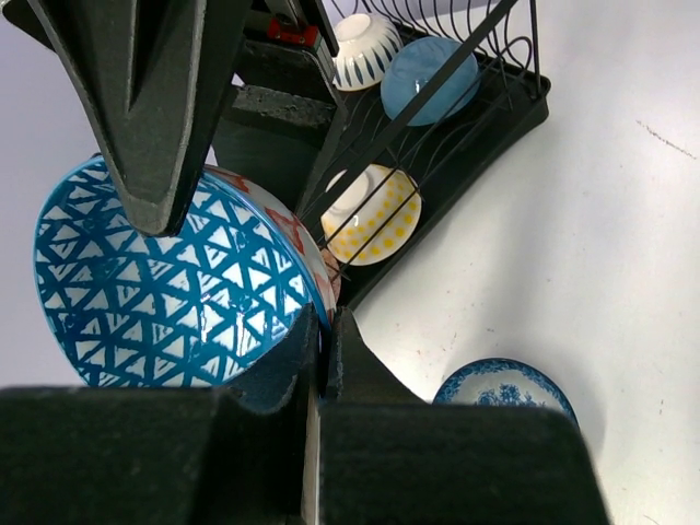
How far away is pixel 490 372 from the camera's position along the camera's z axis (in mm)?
363

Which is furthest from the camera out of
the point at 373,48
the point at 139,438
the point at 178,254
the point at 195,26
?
the point at 373,48

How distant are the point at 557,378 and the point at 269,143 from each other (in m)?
0.335

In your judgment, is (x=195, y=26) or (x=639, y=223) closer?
(x=195, y=26)

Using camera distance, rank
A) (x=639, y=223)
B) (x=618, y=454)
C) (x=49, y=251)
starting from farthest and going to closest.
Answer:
(x=639, y=223) → (x=618, y=454) → (x=49, y=251)

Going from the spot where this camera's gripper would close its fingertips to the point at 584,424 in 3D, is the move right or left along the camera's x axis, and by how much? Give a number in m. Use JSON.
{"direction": "right", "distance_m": 0.207}

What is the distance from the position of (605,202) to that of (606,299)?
100 millimetres

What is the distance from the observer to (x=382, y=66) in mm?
540

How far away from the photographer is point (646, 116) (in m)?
0.434

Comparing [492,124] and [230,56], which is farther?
[492,124]

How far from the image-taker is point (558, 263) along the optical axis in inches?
16.61

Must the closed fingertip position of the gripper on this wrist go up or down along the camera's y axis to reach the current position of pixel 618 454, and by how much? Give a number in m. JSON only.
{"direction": "down", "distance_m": 0.135}

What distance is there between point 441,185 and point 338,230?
13.7 cm

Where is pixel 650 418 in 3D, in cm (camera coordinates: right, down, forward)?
(24.3, 12.3, 34.1)

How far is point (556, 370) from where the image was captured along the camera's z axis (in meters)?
0.388

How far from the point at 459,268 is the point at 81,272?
0.382 metres

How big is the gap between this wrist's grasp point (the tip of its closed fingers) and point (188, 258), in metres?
0.070

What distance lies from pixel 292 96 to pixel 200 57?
0.096m

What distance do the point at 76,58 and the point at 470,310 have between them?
1.326ft

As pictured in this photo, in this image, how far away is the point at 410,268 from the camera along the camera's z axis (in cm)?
50.3

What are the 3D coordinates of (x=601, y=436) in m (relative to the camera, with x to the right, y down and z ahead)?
(0.210, 0.143, 0.352)

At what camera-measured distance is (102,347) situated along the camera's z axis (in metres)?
0.175

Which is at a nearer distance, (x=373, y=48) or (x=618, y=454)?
(x=618, y=454)

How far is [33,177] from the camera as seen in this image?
54.2 cm

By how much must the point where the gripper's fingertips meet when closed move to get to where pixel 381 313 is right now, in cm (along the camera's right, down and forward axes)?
(4.4, 3.8, 35.1)

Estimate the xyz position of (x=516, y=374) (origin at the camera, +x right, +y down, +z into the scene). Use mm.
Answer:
(138, 89, 348)

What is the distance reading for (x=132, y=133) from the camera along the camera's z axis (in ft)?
0.360
